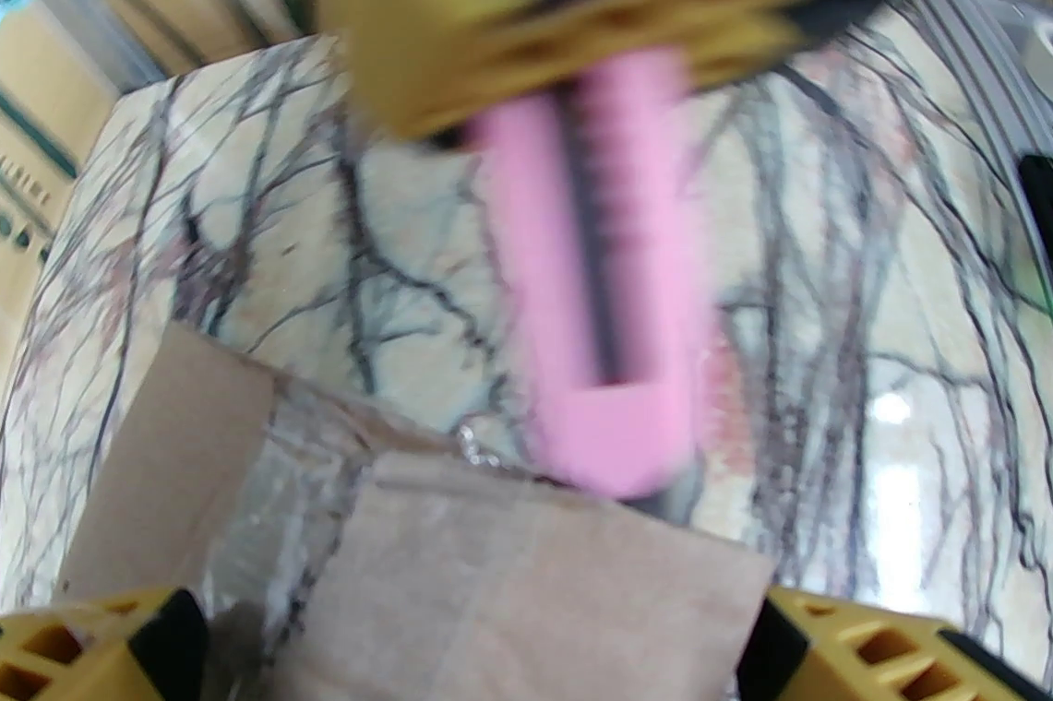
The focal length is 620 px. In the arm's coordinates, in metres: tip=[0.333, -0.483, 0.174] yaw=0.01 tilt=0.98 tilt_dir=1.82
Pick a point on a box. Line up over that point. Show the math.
Box: at (507, 659)
Where the gripper would land: (438, 611)
Gap right in the picture: about 0.014 m
Gap up in the picture: about -0.007 m
Picture right, in the arm's axes = (cos(yaw), sin(yaw)) = (cos(0.01), sin(0.01)) = (1.000, 0.010)
Picture up, in the arm's axes = (-sin(yaw), cos(yaw)) = (-0.010, 1.000)
Move = gap right * picture right + gap up * picture up = 0.014 * (1.000, 0.010) + (-0.007) * (-0.010, 1.000) = (0.014, -0.007) m
New position = tip + move = (0.333, -0.483) + (0.014, -0.007) = (0.347, -0.490) m
Distance to move = sqrt(0.014^2 + (-0.007)^2) = 0.016 m
Lined up before the move (within 0.02 m)? 0.016 < 0.02, so yes
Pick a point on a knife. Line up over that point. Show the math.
Knife: at (599, 290)
Where the gripper would land: (438, 611)
Gap right in the picture: about 0.031 m
Gap up in the picture: about 0.040 m
Picture right, in the arm's axes = (cos(yaw), sin(yaw)) = (cos(0.01), sin(0.01)) = (1.000, 0.010)
Picture up, in the arm's axes = (-sin(yaw), cos(yaw)) = (-0.010, 1.000)
Move = gap right * picture right + gap up * picture up = 0.031 * (1.000, 0.010) + 0.040 * (-0.010, 1.000) = (0.031, 0.040) m
New position = tip + move = (0.333, -0.483) + (0.031, 0.040) = (0.364, -0.443) m
Distance to move = sqrt(0.031^2 + 0.040^2) = 0.051 m
Lined up before the move (within 0.02 m)? 0.051 >= 0.02, so no
